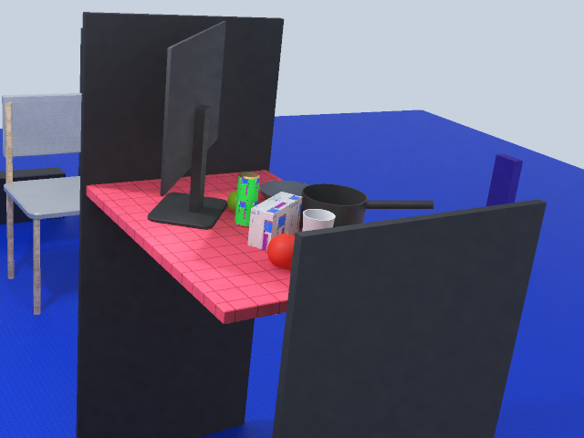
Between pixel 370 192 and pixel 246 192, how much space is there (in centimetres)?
354.9

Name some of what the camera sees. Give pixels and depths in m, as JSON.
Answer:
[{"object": "monitor", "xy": [191, 128], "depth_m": 2.013}, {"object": "pot", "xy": [349, 198], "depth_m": 2.174}]

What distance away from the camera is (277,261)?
1.828 meters

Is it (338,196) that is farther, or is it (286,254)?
(338,196)

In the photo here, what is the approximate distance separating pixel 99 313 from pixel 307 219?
2.794ft

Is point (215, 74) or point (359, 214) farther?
point (215, 74)

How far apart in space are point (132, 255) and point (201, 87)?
612 millimetres

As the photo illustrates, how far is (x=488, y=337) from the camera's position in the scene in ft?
5.653

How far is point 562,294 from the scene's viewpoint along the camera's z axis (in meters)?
4.264

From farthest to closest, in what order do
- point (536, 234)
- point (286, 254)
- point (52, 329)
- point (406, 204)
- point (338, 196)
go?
1. point (52, 329)
2. point (338, 196)
3. point (406, 204)
4. point (286, 254)
5. point (536, 234)

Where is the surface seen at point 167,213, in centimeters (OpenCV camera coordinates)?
(-31.7, -1.5, 208.9)

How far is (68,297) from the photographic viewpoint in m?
3.660

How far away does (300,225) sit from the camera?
6.904 feet

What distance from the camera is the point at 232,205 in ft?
7.041

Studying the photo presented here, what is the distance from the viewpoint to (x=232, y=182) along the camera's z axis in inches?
95.03

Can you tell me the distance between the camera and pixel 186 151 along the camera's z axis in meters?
2.001

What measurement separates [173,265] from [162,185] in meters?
0.180

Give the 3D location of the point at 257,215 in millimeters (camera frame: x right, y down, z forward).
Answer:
(-81, -8, 1934)
